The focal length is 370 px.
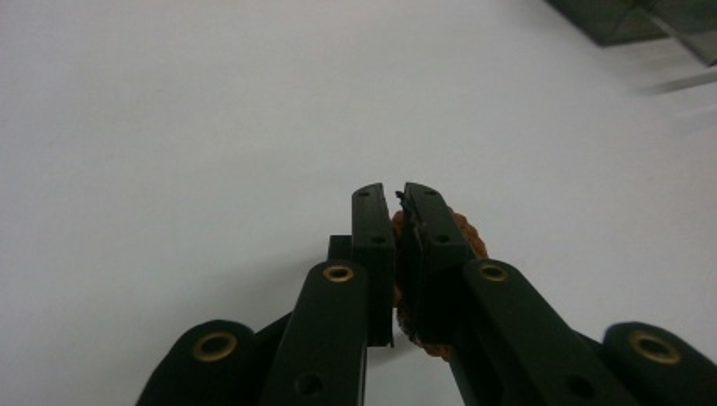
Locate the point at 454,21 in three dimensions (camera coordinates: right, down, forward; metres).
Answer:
(0.081, -0.155, 0.310)

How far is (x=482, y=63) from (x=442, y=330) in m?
0.250

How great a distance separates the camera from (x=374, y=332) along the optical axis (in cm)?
8.2

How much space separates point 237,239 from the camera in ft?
0.580

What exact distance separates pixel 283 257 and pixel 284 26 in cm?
19.9

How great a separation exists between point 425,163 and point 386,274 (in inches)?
5.69

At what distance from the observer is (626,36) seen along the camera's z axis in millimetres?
304

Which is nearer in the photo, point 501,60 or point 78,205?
point 78,205

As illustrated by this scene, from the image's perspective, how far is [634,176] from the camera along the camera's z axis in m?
0.224

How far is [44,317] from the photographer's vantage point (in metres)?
0.149

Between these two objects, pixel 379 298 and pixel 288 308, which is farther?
pixel 288 308

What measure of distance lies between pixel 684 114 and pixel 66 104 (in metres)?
0.415

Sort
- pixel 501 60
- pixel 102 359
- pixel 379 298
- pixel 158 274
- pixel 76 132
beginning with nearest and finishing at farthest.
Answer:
pixel 379 298, pixel 102 359, pixel 158 274, pixel 76 132, pixel 501 60

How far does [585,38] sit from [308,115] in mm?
258

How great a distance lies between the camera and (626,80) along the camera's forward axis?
28.3 cm

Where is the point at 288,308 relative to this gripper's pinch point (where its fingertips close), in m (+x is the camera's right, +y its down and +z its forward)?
(-0.040, 0.038, 0.046)

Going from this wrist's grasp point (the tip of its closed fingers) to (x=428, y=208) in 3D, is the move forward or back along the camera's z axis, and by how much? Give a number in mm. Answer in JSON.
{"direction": "back", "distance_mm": 22}

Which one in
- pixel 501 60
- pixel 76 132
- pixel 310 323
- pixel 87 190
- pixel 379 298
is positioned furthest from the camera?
pixel 501 60

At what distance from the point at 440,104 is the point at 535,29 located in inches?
5.72

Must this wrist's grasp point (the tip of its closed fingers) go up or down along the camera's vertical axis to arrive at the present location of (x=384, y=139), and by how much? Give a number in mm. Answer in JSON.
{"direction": "up", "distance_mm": 46}

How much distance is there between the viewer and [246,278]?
6.53 inches

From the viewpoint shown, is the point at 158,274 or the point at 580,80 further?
the point at 580,80

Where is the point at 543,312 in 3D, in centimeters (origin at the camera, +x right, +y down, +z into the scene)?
(3.1, 1.8, 6.1)

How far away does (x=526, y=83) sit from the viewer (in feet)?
0.880

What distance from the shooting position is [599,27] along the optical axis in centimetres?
30.4

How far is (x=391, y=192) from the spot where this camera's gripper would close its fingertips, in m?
0.089

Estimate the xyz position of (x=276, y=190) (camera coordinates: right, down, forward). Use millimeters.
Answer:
(-44, -7, 195)
